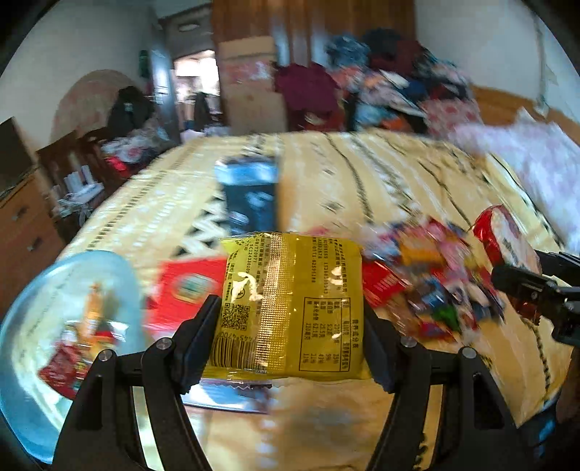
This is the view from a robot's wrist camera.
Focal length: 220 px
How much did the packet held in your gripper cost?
Can't tell from the photo.
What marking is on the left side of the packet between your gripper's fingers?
It has a printed barcode of dark lines.
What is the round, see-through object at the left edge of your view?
A clear bluish bowl or tub
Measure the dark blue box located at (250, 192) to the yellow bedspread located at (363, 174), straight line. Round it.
0.51 m.
